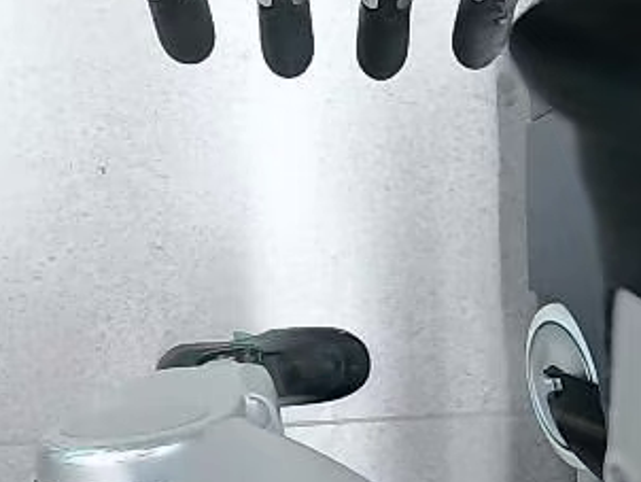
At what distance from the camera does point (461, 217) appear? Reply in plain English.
Measured from the camera, point (461, 217) is 70.8 centimeters away.
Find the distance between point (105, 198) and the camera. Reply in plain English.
The picture puts point (105, 198) at a depth of 70.9 centimeters.
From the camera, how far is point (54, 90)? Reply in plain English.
Point (54, 90) appears at a camera distance of 71.9 centimeters.
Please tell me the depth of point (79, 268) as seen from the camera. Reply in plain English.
The depth of point (79, 268) is 70.2 centimeters.
